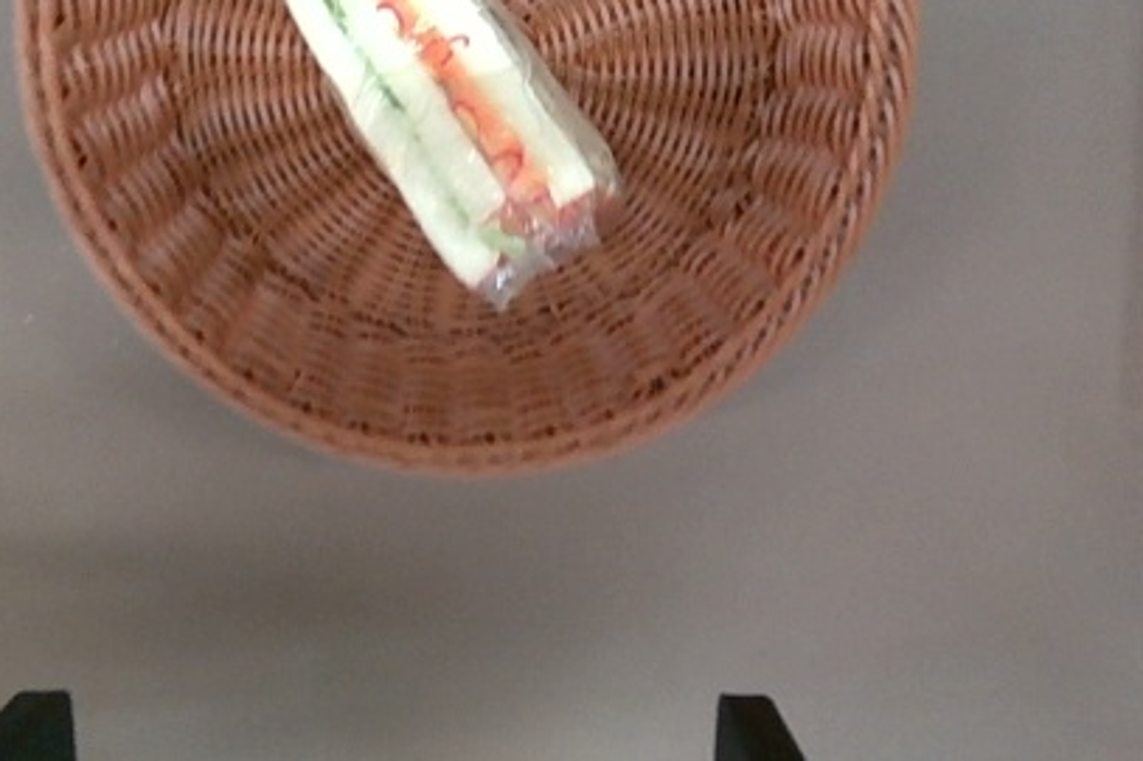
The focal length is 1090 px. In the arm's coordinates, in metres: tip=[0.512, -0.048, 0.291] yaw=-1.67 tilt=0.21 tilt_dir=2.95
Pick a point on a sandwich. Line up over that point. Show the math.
Sandwich: at (436, 74)
Going straight down, the gripper lands at: (463, 223)
Error right in the image ~ -0.004 m
Error up in the image ~ 0.070 m
Image right, in the arm's axes = (cos(yaw), sin(yaw)) = (cos(-1.67), sin(-1.67)) = (-0.099, -0.995)
Image up, in the arm's axes = (-sin(yaw), cos(yaw)) = (0.995, -0.099)
Move = error right * image right + error up * image up = -0.004 * (-0.099, -0.995) + 0.070 * (0.995, -0.099) = (0.070, -0.003) m
New position = tip + move = (0.512, -0.048) + (0.070, -0.003) = (0.582, -0.051) m
Distance to move = sqrt(0.070**2 + (-0.003)**2) = 0.070 m
Lined up before the move (within 0.02 m)? 0.070 >= 0.02, so no
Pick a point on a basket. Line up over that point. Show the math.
Basket: at (703, 290)
Going straight down, the gripper lands at: (463, 223)
Error right in the image ~ 0.090 m
Error up in the image ~ -0.018 m
Image right, in the arm's axes = (cos(yaw), sin(yaw)) = (cos(-1.67), sin(-1.67)) = (-0.099, -0.995)
Image up, in the arm's axes = (-sin(yaw), cos(yaw)) = (0.995, -0.099)
Move = error right * image right + error up * image up = 0.090 * (-0.099, -0.995) + (-0.018) * (0.995, -0.099) = (-0.027, -0.088) m
New position = tip + move = (0.512, -0.048) + (-0.027, -0.088) = (0.485, -0.136) m
Distance to move = sqrt((-0.027)**2 + (-0.088)**2) = 0.092 m
Lined up before the move (within 0.02 m)? 0.092 >= 0.02, so no
